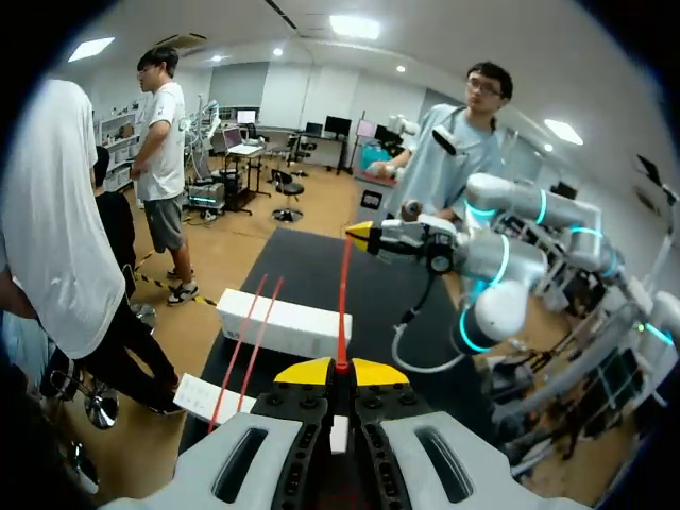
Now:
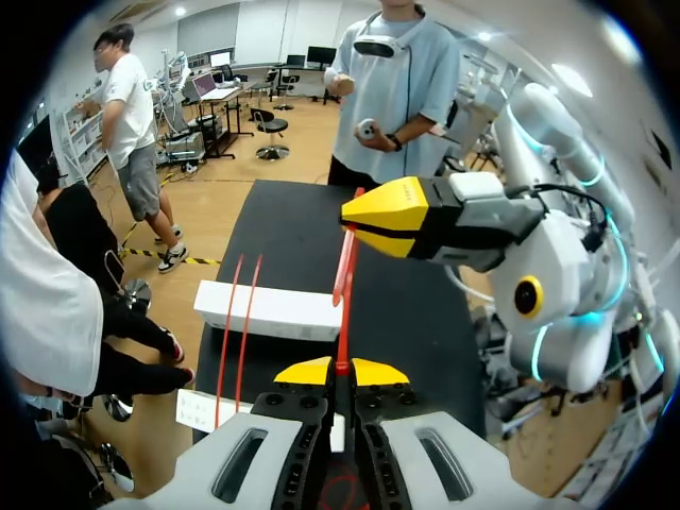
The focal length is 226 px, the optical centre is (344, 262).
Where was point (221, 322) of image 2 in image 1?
[237, 330]
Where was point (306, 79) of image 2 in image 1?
[322, 148]
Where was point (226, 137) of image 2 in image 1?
[245, 194]
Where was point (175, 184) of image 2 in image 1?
[194, 227]
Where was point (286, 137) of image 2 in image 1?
[301, 202]
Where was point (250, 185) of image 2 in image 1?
[265, 239]
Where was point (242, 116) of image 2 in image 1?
[262, 176]
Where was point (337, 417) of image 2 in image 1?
[337, 417]
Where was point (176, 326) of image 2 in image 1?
[177, 358]
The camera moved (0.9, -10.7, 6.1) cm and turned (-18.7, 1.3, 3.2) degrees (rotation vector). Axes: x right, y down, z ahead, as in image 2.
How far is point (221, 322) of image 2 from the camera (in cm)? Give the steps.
Same point in image 1: (237, 330)
Lens distortion: too large to triangulate
Depth ≈ 38.6 cm
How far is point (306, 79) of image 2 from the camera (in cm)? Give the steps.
Same point in image 1: (322, 148)
Lens distortion: too large to triangulate
Depth ≈ 322.5 cm
